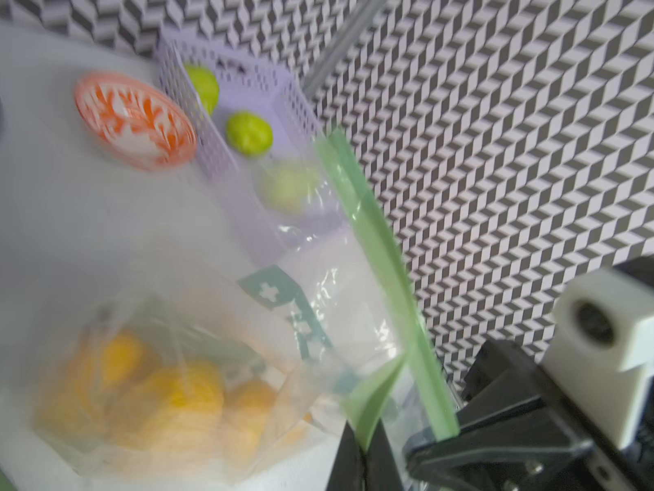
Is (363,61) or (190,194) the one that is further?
(363,61)

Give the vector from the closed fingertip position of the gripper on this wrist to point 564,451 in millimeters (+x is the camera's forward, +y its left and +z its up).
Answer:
(26, -106, -36)

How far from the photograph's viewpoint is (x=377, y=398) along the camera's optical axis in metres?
0.082

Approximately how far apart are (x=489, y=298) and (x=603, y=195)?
257mm

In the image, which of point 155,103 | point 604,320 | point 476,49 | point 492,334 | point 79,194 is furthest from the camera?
point 492,334

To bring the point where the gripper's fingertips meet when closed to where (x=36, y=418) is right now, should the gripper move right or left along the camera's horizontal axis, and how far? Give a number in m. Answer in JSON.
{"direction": "left", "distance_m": 0.247}

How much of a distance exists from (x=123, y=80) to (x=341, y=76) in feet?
1.447

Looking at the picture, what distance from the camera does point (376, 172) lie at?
64.7 cm

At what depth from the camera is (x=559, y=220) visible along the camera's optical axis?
1.539ft

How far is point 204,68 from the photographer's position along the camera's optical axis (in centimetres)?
43.5

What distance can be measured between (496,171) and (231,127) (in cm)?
48.0

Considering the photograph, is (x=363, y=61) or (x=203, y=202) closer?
(x=203, y=202)

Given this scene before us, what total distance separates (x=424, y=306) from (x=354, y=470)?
63.9 cm

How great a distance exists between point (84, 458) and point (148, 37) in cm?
50.2

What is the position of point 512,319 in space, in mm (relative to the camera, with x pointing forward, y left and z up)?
(545, -394, -147)

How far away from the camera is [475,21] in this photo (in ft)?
1.607

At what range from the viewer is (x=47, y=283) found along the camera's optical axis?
281 millimetres

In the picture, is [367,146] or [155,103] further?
[367,146]

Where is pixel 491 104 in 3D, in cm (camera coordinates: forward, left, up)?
(49.8, -30.4, 24.2)

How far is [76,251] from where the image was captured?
0.305 metres

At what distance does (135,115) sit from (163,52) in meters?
0.096

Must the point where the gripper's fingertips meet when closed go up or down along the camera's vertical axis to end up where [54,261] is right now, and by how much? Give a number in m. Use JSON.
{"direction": "up", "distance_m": 0.040}

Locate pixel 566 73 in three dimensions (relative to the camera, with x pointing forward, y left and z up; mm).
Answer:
(432, -390, 263)

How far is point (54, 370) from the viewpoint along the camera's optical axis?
0.255 m

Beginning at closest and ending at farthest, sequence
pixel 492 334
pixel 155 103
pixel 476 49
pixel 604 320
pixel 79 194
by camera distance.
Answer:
pixel 604 320 < pixel 79 194 < pixel 155 103 < pixel 476 49 < pixel 492 334

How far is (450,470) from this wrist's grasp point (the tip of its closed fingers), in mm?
95

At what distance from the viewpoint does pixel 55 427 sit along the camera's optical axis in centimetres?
23.5
